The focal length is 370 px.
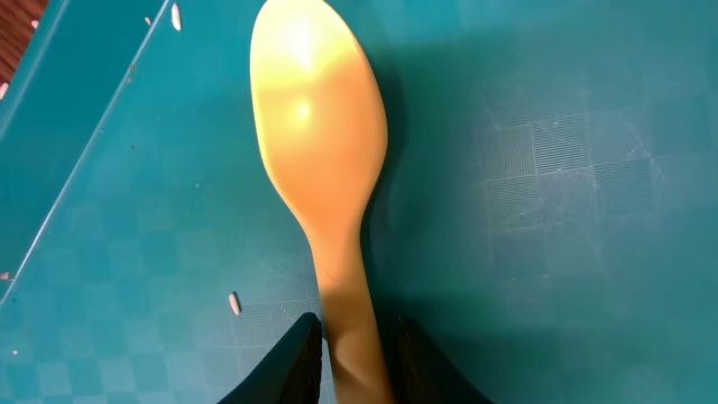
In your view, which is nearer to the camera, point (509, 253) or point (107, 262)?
point (509, 253)

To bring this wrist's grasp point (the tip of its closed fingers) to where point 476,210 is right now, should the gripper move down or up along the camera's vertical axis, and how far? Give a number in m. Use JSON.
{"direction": "up", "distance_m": 0.032}

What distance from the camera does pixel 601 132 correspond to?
3.45 inches

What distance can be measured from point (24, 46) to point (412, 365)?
0.491ft

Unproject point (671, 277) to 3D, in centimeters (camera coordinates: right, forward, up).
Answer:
(7.7, 8.7, -1.9)

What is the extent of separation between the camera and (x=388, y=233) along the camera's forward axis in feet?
0.320

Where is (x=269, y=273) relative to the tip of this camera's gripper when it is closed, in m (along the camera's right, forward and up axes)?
(-0.025, 0.010, 0.014)

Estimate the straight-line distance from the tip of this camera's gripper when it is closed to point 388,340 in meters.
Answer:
0.011

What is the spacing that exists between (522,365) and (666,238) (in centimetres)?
4.7

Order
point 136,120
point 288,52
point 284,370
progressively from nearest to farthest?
point 284,370 → point 288,52 → point 136,120

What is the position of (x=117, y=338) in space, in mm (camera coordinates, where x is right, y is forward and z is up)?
(-76, 116, -44)

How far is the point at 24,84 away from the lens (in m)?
0.096

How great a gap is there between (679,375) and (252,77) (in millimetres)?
128

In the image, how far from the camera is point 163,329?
11.3cm

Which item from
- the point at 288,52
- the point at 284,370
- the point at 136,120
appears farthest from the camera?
the point at 136,120

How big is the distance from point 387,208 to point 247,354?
6.1cm

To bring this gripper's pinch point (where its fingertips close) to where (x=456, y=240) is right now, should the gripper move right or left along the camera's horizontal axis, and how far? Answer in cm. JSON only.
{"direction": "right", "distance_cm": 2.6}

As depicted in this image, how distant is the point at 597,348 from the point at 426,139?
6.8 centimetres

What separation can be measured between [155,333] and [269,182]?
6.2 cm

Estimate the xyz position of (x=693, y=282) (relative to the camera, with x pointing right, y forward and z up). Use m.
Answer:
(0.081, 0.086, -0.020)

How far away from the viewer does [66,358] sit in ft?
0.392

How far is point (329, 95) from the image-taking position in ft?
0.283

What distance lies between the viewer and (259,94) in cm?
9.0

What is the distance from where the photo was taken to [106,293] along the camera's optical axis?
0.377 ft

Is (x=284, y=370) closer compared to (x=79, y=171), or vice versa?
(x=284, y=370)

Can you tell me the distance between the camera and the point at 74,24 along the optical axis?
0.094m

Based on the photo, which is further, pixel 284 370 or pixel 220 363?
pixel 220 363
